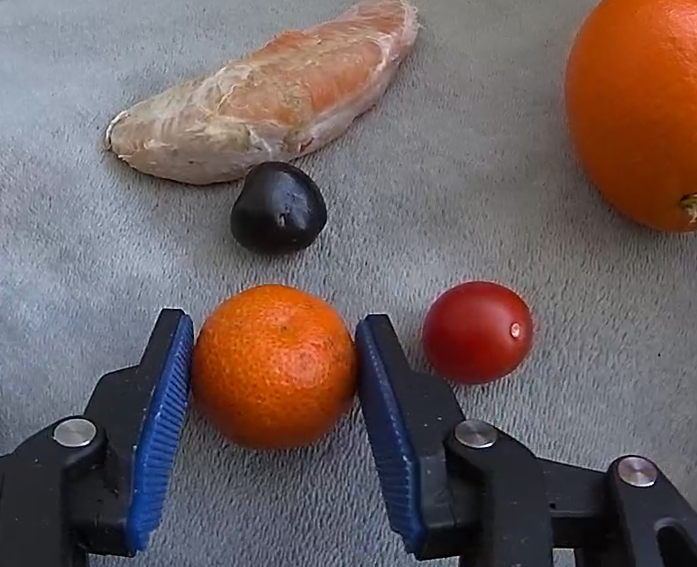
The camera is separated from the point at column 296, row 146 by 14.8 cm.
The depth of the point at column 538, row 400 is 13.0 cm.
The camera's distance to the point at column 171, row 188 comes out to 15.3 cm.
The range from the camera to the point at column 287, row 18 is 17.9 cm.
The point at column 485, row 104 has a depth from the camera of 16.5 cm.
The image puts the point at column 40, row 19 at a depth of 18.2 cm.
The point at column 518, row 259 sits 14.5 cm from the camera.
